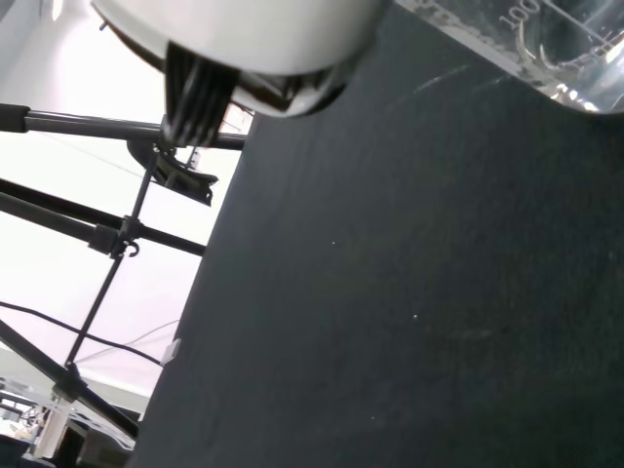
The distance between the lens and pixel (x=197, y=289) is 21.6 inches.
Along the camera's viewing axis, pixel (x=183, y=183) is 134.8 inches out.
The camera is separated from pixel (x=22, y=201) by 32.5 inches.
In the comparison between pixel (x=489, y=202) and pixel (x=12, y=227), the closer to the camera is pixel (x=489, y=202).
